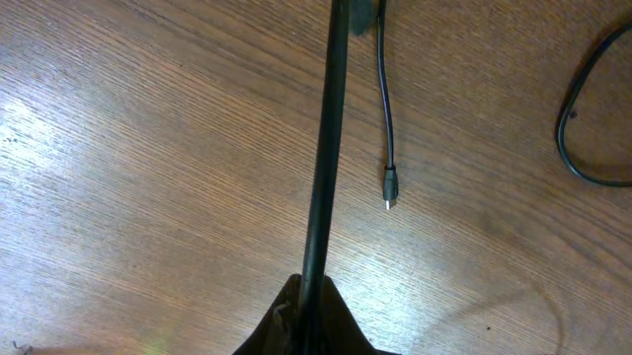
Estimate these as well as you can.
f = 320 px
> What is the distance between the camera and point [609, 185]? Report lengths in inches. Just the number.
7.6
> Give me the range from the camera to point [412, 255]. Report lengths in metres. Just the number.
0.217
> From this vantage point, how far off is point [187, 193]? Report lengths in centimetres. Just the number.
19.7
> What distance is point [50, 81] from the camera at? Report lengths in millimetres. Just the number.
169
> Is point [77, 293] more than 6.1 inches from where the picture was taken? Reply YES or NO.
YES
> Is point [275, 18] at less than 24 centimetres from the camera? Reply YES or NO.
YES
